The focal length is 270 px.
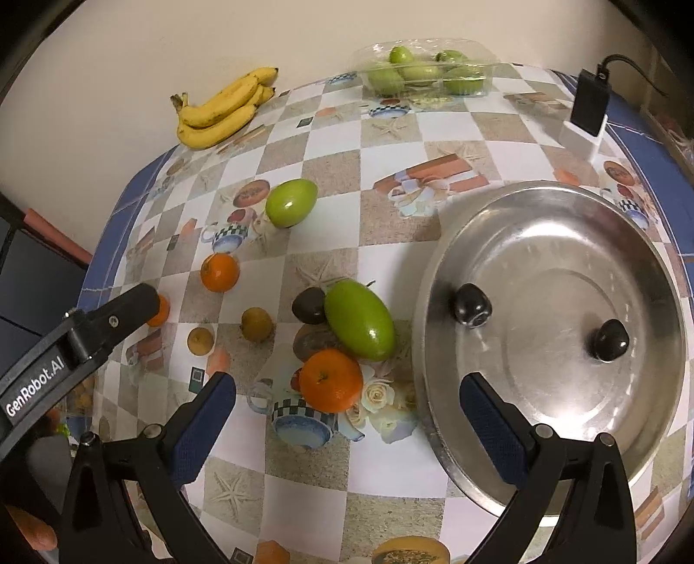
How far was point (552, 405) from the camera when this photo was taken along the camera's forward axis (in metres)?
0.126

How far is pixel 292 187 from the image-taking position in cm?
21.6

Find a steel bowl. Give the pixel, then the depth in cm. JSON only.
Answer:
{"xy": [563, 242], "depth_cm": 15.5}

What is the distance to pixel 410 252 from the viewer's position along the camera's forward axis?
0.196m

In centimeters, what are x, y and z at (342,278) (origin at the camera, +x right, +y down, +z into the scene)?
(-0.3, -1.6, 20.6)

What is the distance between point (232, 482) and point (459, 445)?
0.180m

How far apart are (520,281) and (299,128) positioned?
318 millimetres

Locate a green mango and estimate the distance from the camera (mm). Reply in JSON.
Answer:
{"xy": [359, 320], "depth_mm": 157}

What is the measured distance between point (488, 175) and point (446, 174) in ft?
0.129

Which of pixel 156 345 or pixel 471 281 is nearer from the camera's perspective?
pixel 471 281

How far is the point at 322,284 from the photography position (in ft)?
0.686

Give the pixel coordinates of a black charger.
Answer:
(589, 108)

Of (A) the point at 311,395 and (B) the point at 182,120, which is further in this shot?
(B) the point at 182,120

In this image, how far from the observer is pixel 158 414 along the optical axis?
216 mm

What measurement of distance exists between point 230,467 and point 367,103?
434 mm

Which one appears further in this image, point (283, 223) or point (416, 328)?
point (283, 223)

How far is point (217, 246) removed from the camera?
0.266 meters

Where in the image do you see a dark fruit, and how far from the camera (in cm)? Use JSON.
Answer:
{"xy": [308, 304], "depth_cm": 18.6}

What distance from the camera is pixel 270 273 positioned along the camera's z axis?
22.9 centimetres

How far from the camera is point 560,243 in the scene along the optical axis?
0.157 metres

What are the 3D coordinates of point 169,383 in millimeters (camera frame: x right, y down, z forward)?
(-184, 89, 224)
